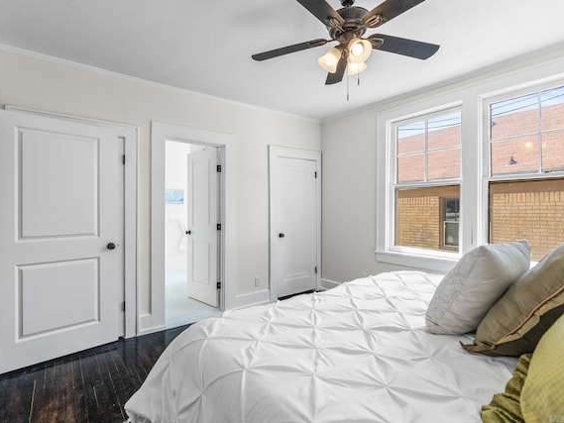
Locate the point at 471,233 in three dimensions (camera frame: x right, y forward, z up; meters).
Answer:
(1.80, 2.95, -0.21)

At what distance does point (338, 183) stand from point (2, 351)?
3721 millimetres

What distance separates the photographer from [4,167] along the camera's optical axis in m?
2.13

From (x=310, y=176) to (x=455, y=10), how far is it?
255 centimetres

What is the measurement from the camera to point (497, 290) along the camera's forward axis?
4.05ft

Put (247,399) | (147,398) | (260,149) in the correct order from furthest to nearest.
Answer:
(260,149), (147,398), (247,399)

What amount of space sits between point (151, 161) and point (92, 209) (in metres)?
0.69

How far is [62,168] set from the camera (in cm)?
238

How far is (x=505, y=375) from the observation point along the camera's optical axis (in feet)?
3.34

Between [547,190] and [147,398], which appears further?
[547,190]

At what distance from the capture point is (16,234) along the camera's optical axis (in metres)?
2.19

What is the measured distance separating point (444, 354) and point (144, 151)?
282cm

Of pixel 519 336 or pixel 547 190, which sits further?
pixel 547 190

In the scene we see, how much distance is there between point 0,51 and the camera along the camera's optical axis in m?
2.22

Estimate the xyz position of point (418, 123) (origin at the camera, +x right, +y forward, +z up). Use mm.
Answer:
(1513, 3419, 980)

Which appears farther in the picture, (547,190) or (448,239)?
(448,239)

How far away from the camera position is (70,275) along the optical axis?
2434 mm

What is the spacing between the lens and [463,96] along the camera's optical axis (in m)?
2.98

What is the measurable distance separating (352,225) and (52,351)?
332 cm

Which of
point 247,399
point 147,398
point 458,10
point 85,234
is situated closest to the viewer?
point 247,399

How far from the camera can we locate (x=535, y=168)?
8.71 feet

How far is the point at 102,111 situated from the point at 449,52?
2986 mm

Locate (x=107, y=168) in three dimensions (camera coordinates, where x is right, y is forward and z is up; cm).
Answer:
(-153, 260, 37)
